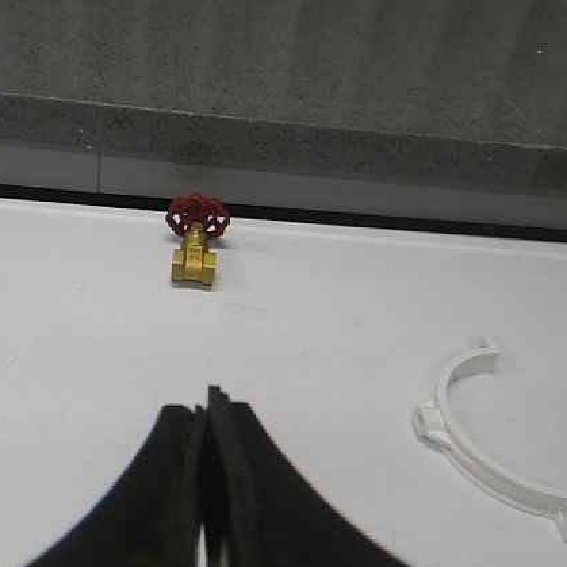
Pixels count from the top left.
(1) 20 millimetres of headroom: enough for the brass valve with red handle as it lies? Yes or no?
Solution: no
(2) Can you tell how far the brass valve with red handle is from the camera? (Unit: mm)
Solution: 544
